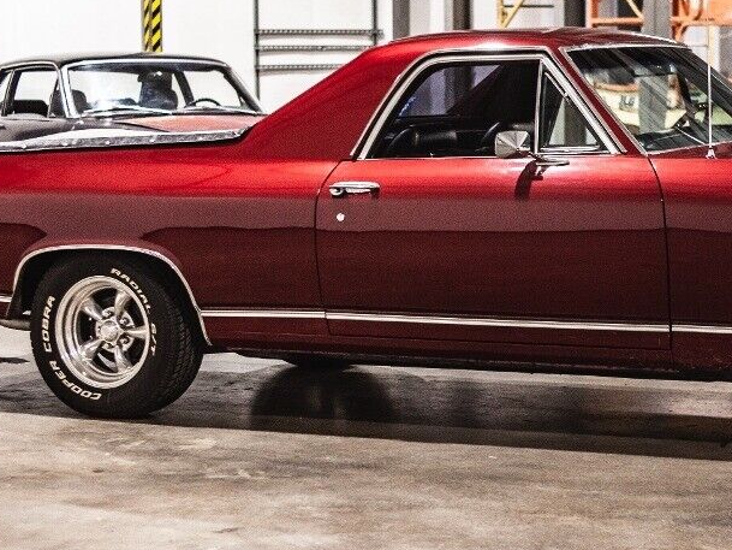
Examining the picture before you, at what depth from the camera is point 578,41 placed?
754 cm

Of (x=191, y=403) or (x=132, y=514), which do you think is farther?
(x=191, y=403)

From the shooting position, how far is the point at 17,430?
813 centimetres

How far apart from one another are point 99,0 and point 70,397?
14957mm

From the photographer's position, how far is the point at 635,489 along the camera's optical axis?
664 cm

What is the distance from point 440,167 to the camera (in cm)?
742

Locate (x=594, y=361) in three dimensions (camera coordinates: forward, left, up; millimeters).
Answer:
(7187, -872, -332)

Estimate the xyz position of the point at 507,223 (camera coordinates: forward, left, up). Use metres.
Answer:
(7.22, -0.54, 0.20)

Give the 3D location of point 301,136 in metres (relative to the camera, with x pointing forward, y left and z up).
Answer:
(7.75, 0.26, 0.56)

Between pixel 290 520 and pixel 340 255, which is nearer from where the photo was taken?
pixel 290 520

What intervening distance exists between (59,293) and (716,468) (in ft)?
9.74

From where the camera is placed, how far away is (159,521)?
6.34 m

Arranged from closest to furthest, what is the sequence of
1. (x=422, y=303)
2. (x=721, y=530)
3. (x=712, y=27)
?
(x=721, y=530) < (x=422, y=303) < (x=712, y=27)

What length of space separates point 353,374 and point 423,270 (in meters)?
2.12

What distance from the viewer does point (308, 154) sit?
771 centimetres

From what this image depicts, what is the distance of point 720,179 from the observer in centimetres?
688

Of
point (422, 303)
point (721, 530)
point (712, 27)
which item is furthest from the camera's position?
point (712, 27)

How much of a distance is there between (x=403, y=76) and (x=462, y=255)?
829mm

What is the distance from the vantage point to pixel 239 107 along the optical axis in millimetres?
13040

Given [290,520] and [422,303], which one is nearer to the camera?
[290,520]

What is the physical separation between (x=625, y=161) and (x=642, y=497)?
4.31 ft

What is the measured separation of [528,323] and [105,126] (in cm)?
570

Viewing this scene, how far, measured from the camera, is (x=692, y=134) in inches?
289
